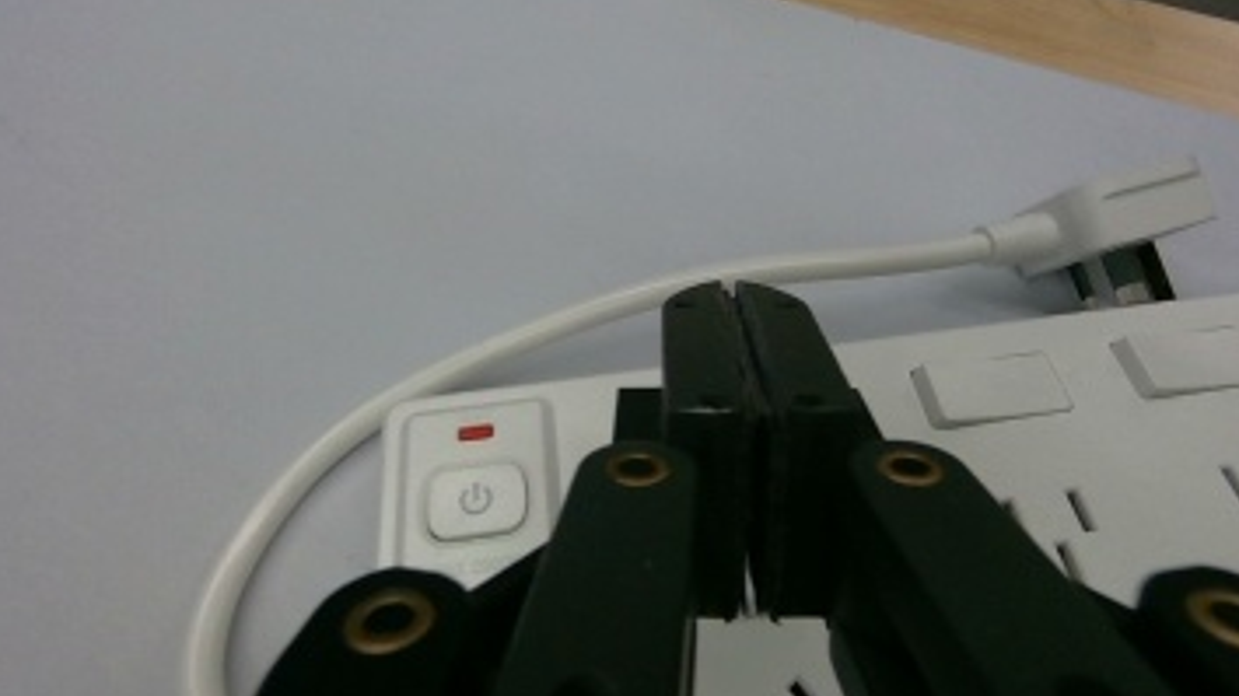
From the camera's view, compared with the power button at <477, 494>, is the power strip at <1177, 431> right or left?
A: right
B: left
Answer: A
Is the gripper opening of 3 cm wide enough to fit around the power button at <477, 494>?
A: No
B: Yes
Answer: B
